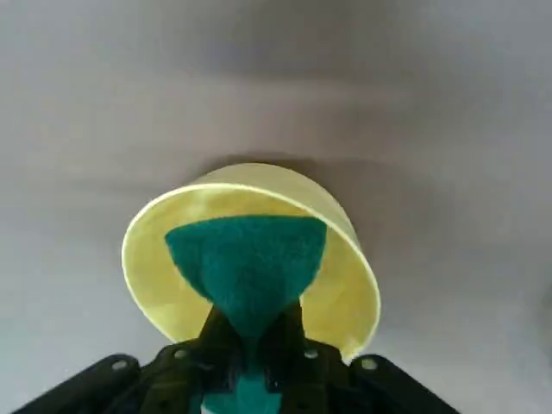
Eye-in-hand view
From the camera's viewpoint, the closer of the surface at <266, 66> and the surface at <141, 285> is the surface at <266, 66>.
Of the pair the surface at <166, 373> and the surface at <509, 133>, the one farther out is the surface at <509, 133>.
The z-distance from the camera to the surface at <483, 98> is 131mm.
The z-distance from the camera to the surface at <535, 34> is 118mm.
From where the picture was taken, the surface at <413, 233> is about 169mm away.
